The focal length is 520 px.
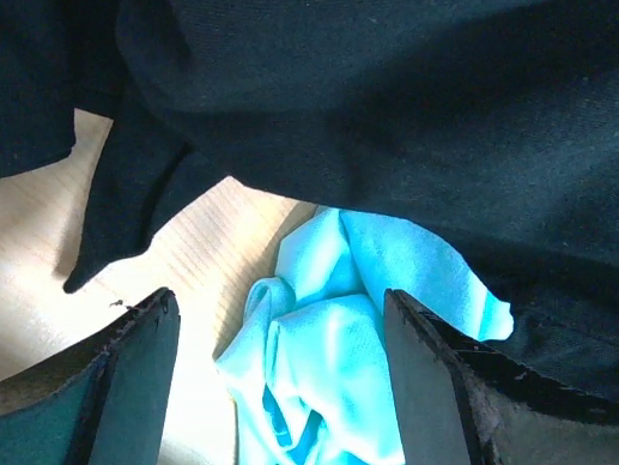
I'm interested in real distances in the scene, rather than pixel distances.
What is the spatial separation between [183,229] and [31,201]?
0.06 meters

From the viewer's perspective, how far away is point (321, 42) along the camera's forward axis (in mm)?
100

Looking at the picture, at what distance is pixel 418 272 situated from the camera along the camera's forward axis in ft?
0.75

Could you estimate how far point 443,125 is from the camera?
0.11 metres

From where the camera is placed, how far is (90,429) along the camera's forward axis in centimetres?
7.5

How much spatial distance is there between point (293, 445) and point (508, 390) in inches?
6.37

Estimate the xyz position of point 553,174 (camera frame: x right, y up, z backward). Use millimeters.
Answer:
(51, 12, -110)

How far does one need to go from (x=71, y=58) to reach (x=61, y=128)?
2.5 cm

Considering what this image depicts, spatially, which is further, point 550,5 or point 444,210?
point 444,210

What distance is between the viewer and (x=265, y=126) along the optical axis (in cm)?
14.9

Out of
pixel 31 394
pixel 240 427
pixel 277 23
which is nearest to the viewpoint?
pixel 31 394

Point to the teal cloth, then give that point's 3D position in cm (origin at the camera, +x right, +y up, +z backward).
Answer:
(327,344), at (0.7, -4.6, -21.4)

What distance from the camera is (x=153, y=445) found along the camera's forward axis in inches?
4.54

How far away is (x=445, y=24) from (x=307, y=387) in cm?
14.8

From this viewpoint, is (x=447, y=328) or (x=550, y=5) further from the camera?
(x=447, y=328)

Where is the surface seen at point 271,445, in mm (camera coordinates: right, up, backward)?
(-18, -97, -234)

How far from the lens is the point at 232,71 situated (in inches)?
4.15

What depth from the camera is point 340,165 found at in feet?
0.50
